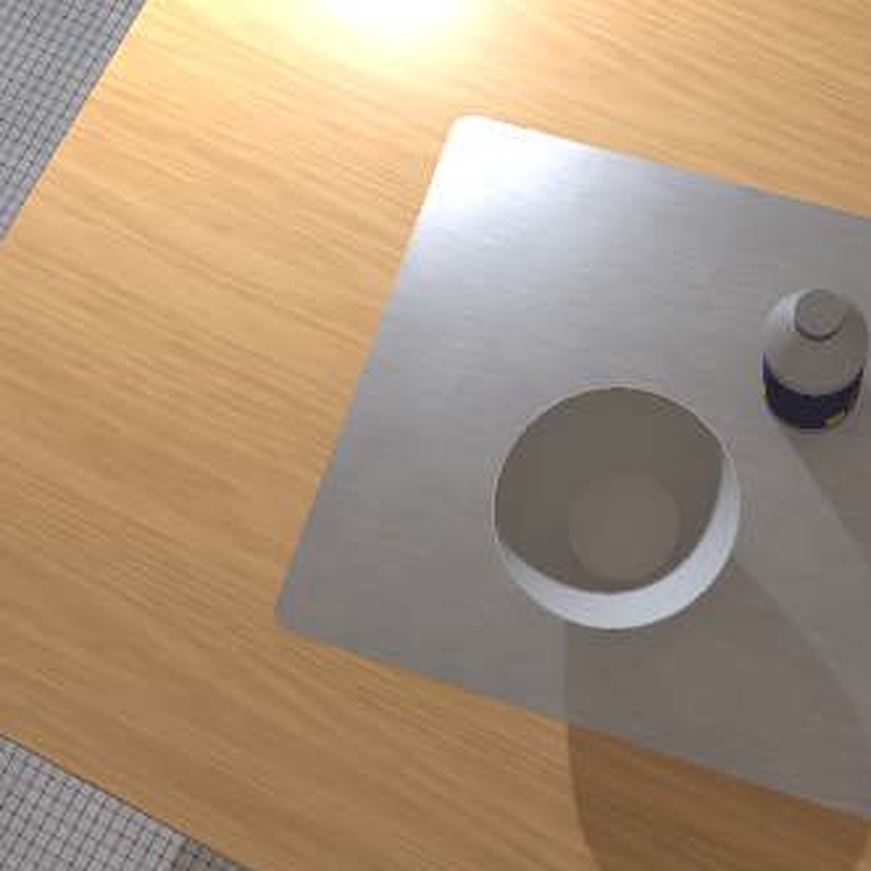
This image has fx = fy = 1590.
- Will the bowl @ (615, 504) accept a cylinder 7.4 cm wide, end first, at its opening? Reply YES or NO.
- YES
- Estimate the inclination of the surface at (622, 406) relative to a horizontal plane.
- about 63 deg
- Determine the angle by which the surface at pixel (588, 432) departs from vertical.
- about 33 deg
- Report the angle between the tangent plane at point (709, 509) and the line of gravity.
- about 34 deg
